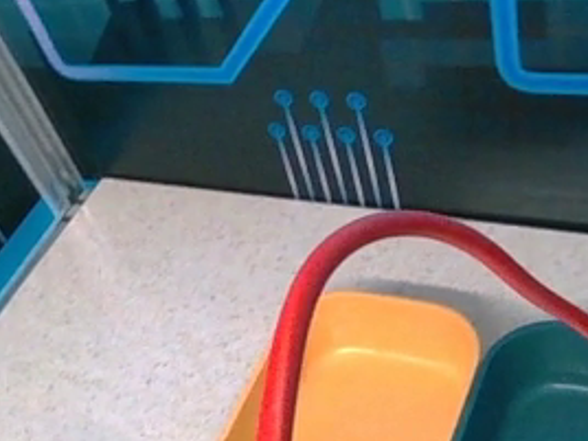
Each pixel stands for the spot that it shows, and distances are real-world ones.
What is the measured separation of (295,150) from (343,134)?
6.1 centimetres

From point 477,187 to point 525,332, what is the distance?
0.195m

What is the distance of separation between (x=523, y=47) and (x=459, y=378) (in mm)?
257

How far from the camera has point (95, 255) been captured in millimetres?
920

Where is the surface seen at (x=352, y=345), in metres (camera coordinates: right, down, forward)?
(0.049, 0.106, 0.722)

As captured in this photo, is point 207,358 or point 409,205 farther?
point 409,205

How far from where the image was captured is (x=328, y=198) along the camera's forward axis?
0.883 m

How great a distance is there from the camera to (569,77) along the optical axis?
67.8 cm

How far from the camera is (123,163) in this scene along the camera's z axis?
988 mm

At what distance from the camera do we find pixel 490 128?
0.740 meters

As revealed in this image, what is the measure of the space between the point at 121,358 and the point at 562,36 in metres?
0.467

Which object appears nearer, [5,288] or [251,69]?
[251,69]

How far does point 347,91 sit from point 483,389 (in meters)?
0.299

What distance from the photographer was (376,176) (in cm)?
83.3

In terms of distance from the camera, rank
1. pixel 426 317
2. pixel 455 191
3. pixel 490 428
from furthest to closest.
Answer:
pixel 455 191, pixel 426 317, pixel 490 428

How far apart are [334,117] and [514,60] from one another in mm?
179

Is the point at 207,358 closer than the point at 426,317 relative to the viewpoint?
No

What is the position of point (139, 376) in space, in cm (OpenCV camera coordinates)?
(-14.3, 14.4, 77.7)

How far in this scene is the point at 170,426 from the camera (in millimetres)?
728

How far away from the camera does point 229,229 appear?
89.3 centimetres

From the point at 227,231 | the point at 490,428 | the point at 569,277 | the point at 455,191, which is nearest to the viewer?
the point at 490,428

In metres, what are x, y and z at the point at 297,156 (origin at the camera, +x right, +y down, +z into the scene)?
(0.002, -0.061, 0.859)

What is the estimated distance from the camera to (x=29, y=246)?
39.08 inches
